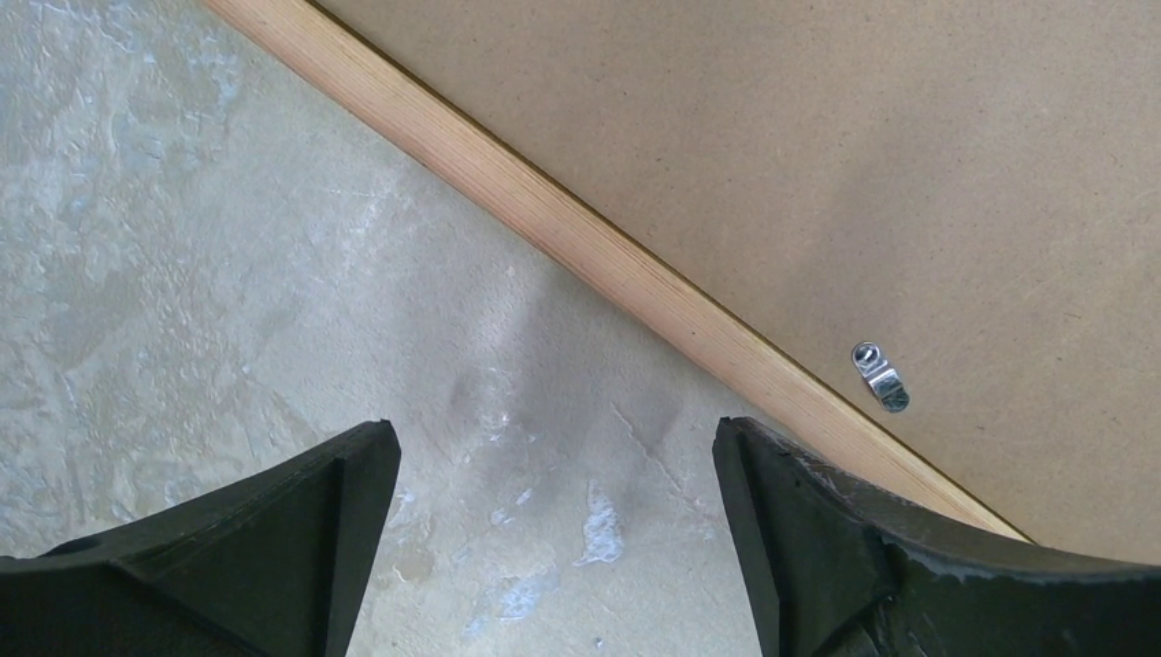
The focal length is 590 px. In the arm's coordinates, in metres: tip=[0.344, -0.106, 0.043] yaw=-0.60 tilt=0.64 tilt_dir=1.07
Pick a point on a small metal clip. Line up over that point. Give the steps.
Small metal clip: at (876, 370)
Going straight down, the gripper lands at: (569, 399)
Offset right in the image ≈ 0.085 m
Offset up in the image ≈ 0.014 m
Image right, in the arm's axes = (cos(yaw), sin(yaw)) = (cos(-0.60), sin(-0.60)) = (0.825, -0.565)
Image up, in the arm's axes = (-sin(yaw), cos(yaw)) = (0.565, 0.825)
Move = offset right · image right + offset up · image up = 0.085 · (0.825, -0.565) + 0.014 · (0.565, 0.825) = (0.078, -0.036) m
Target = tip + move = (0.344, -0.106) + (0.078, -0.036) = (0.422, -0.142) m
Distance to move = √(0.078² + (-0.036)²) = 0.086 m
Lined up already (within 0.02 m)? 0.086 ≥ 0.02, so no
